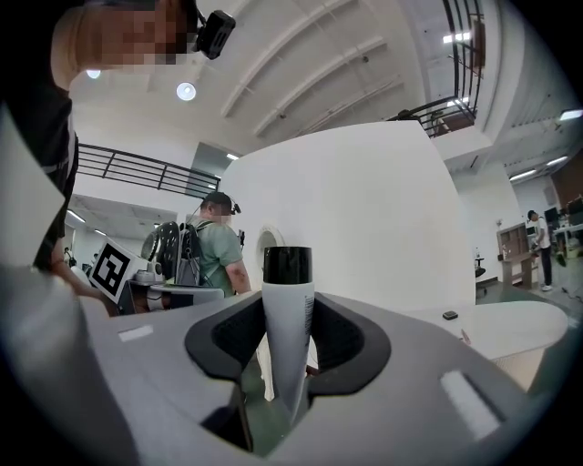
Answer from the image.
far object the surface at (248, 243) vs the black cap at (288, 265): The surface at (248, 243).
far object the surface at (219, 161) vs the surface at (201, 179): The surface at (219, 161).
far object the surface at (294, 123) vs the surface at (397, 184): The surface at (294, 123).
